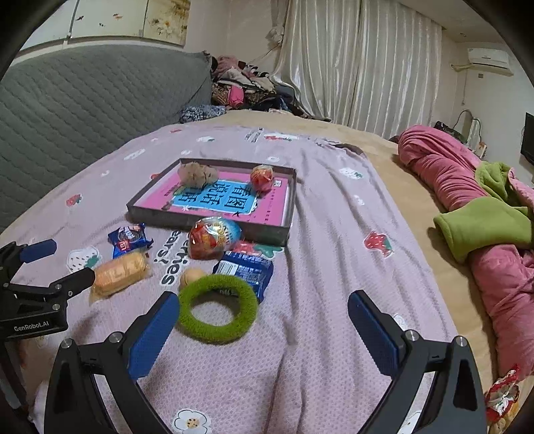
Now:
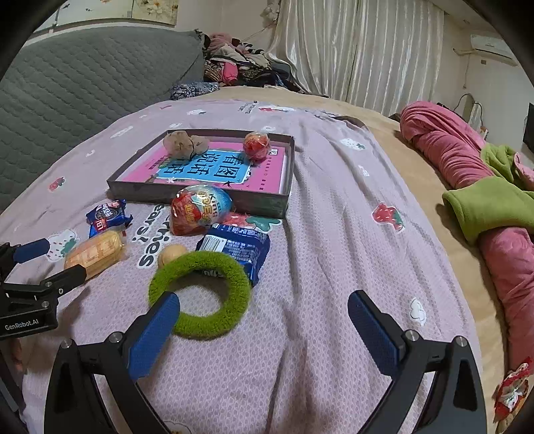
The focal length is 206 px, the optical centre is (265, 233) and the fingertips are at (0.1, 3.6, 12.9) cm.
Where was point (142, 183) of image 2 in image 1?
[159, 210]
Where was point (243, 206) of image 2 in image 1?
[250, 235]
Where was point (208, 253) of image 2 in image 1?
[223, 276]
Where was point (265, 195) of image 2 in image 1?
[270, 226]
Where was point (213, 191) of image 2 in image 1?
[226, 223]
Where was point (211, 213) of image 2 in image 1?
[225, 241]
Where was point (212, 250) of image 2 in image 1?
[226, 273]
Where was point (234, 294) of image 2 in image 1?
[245, 308]
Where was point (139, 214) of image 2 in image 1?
[157, 238]
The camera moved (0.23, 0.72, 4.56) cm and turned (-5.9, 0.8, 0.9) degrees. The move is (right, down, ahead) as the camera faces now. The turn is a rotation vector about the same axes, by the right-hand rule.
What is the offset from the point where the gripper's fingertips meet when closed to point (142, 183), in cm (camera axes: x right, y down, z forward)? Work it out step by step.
Match in image 1: (159, 210)
Lens distortion: too large to triangulate
Depth ≈ 25.8 cm
Right of the camera ≈ -18.2 cm
Down from the camera ≈ -7.4 cm
From the fingertips = (right, down, depth) - fingertips = (-18.2, -7.4, 25.8) - (0.1, 3.6, 12.9) = (-18.3, -11.0, 12.9) cm
Is that point where the fingertips would close? no
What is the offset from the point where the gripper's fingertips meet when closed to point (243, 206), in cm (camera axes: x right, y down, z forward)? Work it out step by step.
Match in image 1: (250, 235)
Lens distortion: small
Corrected for the turn = (250, 235) rotated by (5.9, -0.8, -0.9) degrees = (247, 214)
Shift in y = 214 - 206 = 8 px, too small to triangulate
Depth ≈ 26.7 cm
Right of the camera = (x - centre x) · depth / focal length = (243 - 265) · 26.7 / 206 = -2.9 cm
Down from the camera = (y - centre y) · depth / focal length = (206 - 233) · 26.7 / 206 = -3.5 cm
From the fingertips = (right, down, depth) - fingertips = (-2.9, -3.5, 26.7) - (0.1, 3.6, 12.9) = (-3.0, -7.1, 13.8) cm
Is that point where the fingertips would close? no
